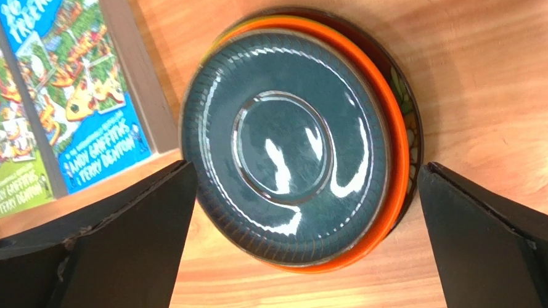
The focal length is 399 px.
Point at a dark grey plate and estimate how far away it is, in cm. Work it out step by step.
Pixel: (291, 149)
Endpoints: (250, 32), (323, 262)
Size in pixels = √((323 - 250)² + (262 - 32)²) = 241 px
Actual size ≈ 13.3 cm
Distance = focal length × actual size / size in pixels = 399 × 13.3 / 241 = 22.0 cm
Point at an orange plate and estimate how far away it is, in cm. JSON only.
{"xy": [402, 157], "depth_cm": 20.1}
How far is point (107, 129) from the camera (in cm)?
30.4
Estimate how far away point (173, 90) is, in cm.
30.2
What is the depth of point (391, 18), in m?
0.22
